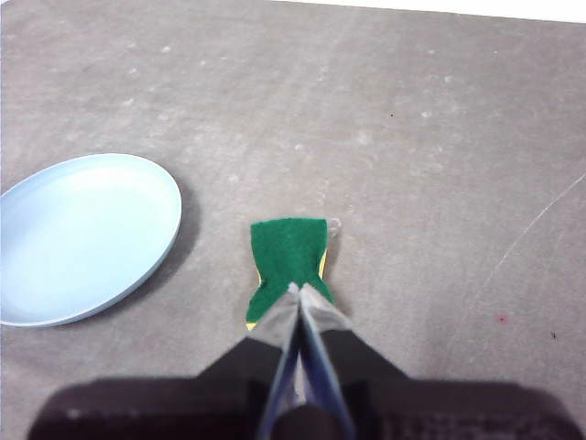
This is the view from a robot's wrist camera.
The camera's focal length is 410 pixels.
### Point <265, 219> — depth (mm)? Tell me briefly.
Close to 411mm.

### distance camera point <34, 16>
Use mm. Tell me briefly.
Depth: 779mm.

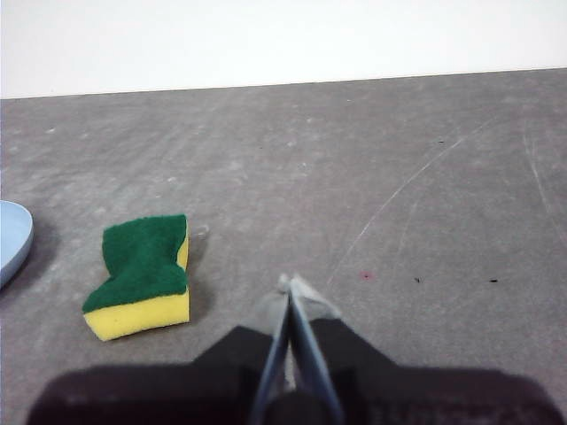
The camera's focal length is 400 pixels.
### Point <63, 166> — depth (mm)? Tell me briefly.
Close to 532mm.

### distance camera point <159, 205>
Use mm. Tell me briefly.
Depth: 427mm.

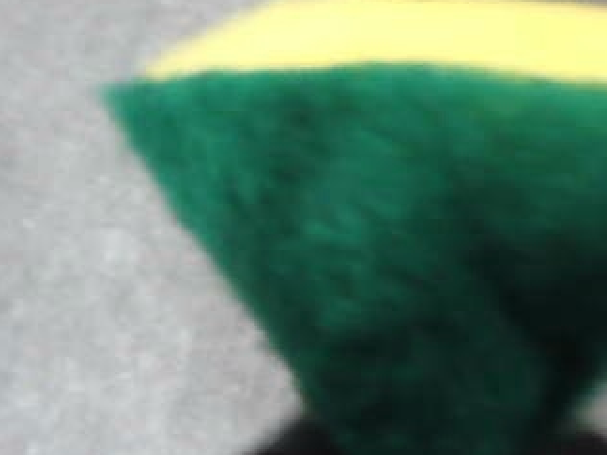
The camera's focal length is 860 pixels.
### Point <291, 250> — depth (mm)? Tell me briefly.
Close to 91mm.

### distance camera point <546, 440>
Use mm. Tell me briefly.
Depth: 97mm.

